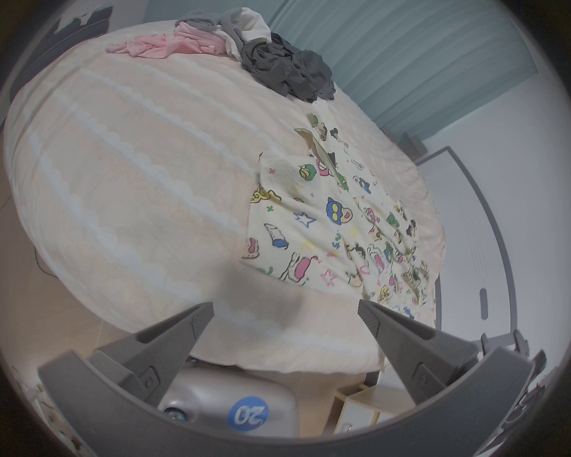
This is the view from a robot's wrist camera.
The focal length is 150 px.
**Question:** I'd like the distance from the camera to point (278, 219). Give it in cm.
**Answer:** around 17.4 centimeters

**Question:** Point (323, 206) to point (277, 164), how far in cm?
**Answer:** around 10.4 centimeters

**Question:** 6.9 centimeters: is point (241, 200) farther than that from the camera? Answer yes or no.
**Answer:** yes

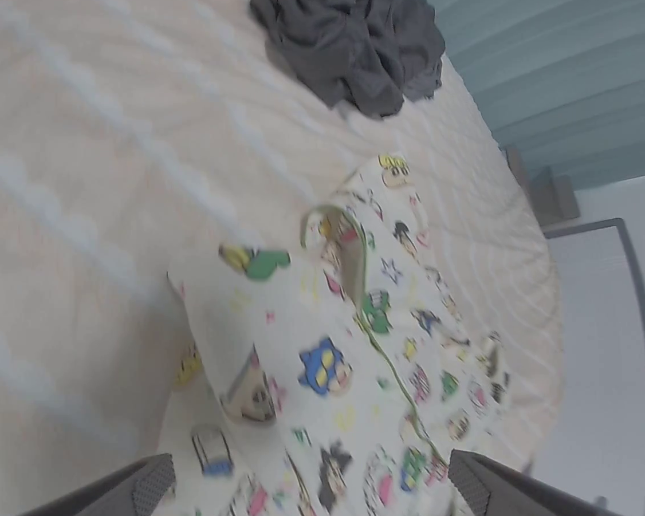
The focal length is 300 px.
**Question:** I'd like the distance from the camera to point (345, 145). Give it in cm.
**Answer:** around 31.7 centimeters

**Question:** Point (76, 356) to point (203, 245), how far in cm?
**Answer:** around 10.0 centimeters

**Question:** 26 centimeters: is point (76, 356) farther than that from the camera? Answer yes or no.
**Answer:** no

